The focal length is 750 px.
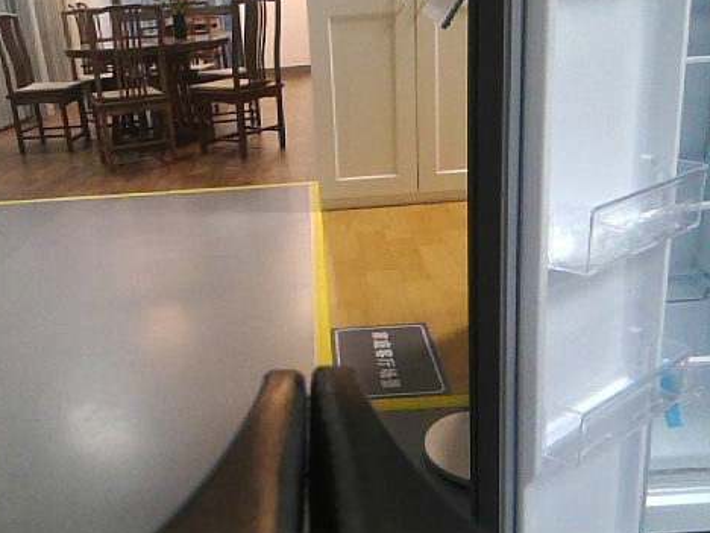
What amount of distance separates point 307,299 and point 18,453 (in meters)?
1.08

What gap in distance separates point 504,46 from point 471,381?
1.463 ft

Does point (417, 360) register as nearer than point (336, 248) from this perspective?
Yes

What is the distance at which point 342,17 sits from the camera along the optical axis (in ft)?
11.62

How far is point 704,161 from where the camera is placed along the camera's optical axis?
1.65 m

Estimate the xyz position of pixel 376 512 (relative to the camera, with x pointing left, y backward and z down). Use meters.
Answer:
(-0.002, -0.078, 0.025)

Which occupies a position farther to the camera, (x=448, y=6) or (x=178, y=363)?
(x=178, y=363)

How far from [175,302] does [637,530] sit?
5.815 ft

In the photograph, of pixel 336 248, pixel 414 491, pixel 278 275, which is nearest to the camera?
pixel 414 491

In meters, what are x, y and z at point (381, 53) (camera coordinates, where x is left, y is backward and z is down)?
(-0.128, -3.604, -1.026)

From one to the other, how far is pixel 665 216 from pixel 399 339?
4.217 feet

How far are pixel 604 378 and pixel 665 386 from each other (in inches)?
8.37

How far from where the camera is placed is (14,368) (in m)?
2.24

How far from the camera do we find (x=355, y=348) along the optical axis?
88.52 inches

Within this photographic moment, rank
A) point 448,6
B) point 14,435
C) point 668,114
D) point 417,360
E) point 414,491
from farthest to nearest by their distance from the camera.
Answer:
point 417,360
point 14,435
point 448,6
point 668,114
point 414,491

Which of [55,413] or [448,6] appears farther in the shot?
[55,413]

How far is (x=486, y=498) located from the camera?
1.07 m

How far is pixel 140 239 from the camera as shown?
133.39 inches

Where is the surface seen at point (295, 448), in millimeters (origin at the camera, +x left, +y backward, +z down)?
(7, -92, 22)

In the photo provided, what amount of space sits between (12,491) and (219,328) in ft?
2.88

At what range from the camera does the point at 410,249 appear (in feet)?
10.19

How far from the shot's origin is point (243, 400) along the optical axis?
1997 mm

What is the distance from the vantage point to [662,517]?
1438 millimetres
